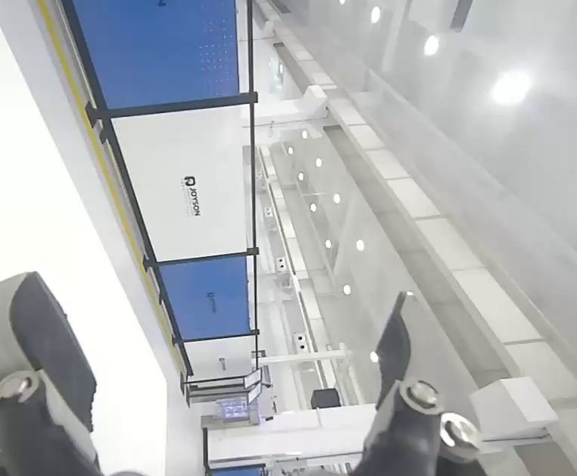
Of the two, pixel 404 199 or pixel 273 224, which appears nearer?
pixel 404 199

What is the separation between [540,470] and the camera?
369.7 centimetres

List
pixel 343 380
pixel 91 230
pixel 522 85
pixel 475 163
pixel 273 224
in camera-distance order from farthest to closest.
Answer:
1. pixel 273 224
2. pixel 343 380
3. pixel 475 163
4. pixel 522 85
5. pixel 91 230

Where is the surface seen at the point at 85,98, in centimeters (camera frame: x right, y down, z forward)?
(-127.9, -88.1, 204.1)

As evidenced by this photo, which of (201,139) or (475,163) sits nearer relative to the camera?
(201,139)

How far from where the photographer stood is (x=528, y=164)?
3900 mm

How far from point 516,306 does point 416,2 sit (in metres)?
3.985

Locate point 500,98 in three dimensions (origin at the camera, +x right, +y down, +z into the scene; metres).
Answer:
(2.127, -1.410, 4.146)

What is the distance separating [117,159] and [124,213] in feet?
1.379

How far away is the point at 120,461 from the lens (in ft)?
1.611

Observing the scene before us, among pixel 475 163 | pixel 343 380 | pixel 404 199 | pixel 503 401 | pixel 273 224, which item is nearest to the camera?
pixel 503 401

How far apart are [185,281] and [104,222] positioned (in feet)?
3.435

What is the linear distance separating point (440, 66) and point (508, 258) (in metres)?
2.489

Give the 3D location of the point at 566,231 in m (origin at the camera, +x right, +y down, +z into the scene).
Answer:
(2.464, -0.031, 3.601)

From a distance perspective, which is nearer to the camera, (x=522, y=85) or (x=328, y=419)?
(x=522, y=85)

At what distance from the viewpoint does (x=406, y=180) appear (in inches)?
207.63

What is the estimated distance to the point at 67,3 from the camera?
72.02 inches

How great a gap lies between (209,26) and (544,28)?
3.225m

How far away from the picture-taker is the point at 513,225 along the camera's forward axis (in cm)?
407.3

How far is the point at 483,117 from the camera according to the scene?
4341mm

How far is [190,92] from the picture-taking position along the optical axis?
2.270 m

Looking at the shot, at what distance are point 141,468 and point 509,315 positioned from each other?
4.225 meters

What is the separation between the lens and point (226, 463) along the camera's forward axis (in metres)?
4.483
